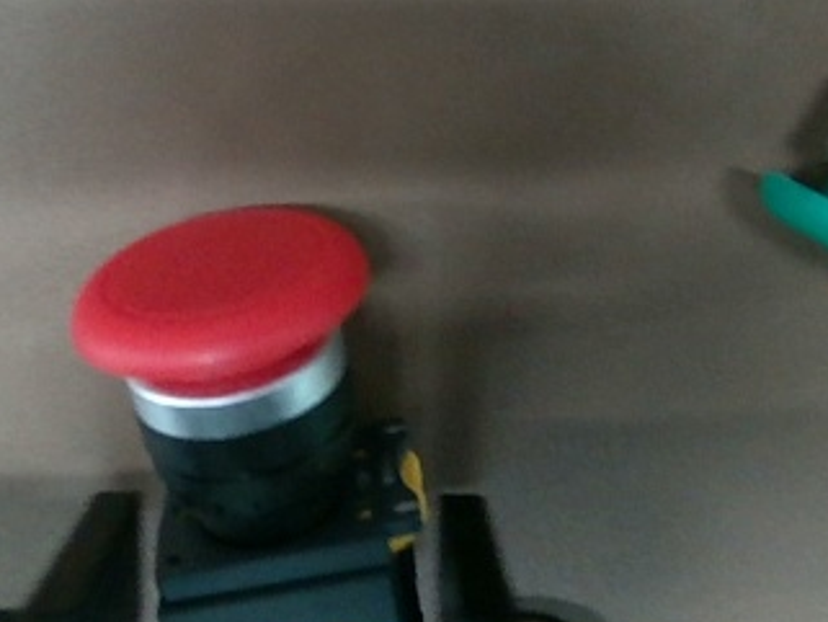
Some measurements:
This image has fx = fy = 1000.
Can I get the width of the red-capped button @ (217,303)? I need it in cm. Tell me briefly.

The true width of the red-capped button @ (217,303) is 3.8cm.

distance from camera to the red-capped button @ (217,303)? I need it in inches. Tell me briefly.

The distance from the camera to the red-capped button @ (217,303) is 4.9in.

